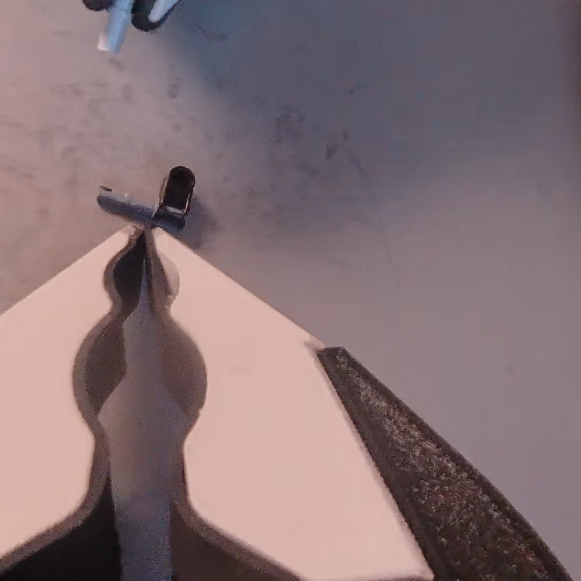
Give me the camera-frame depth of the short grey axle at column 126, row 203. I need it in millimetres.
152 millimetres.
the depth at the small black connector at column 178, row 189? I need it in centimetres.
15.7 centimetres.
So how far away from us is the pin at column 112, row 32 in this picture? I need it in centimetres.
12.0 centimetres.
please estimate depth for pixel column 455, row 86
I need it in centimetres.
22.3 centimetres.
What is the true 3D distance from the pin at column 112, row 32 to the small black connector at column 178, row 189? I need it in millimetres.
46 millimetres.
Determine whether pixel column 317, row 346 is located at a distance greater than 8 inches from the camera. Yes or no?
No.
